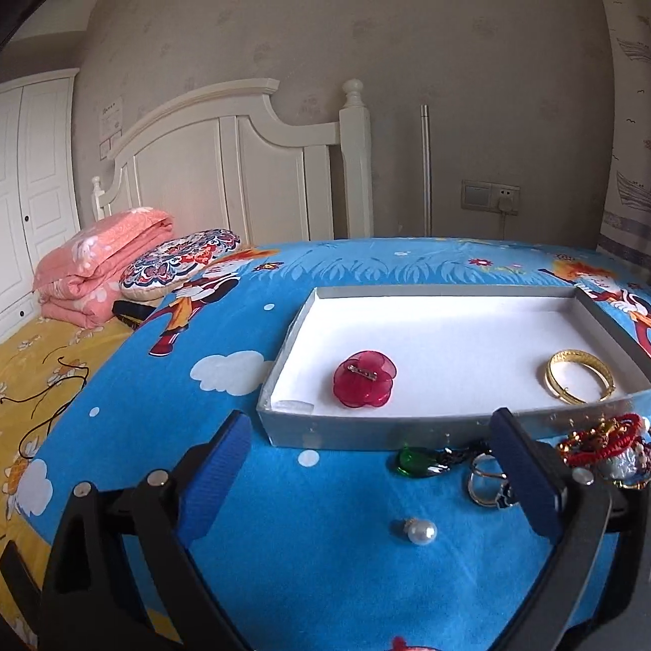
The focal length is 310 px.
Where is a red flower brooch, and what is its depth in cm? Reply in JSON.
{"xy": [365, 378], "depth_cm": 19.9}
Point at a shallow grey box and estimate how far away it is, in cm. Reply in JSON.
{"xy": [447, 292], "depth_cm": 30.6}
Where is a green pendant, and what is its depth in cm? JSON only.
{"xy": [417, 461], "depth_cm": 16.1}
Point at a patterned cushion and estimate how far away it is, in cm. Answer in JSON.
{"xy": [182, 263], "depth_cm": 62.8}
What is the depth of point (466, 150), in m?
0.75
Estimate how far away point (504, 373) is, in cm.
22.5
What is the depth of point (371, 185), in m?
0.85
